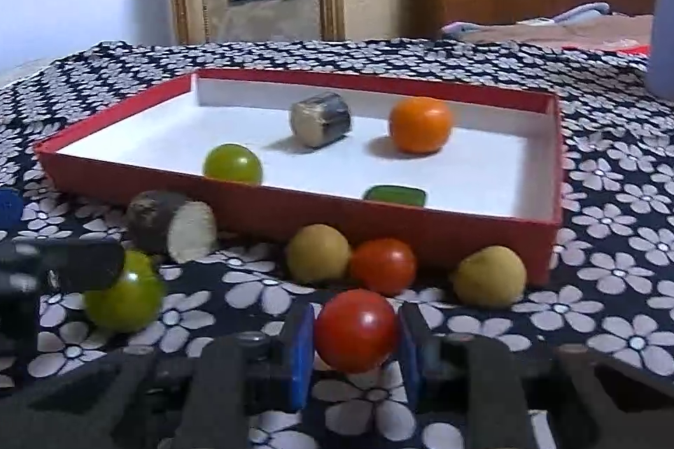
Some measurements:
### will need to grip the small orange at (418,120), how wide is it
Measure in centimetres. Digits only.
4.2

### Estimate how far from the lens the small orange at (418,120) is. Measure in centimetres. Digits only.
33.8

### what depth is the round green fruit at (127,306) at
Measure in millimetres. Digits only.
183

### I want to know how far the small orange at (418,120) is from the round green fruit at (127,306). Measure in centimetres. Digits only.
22.1

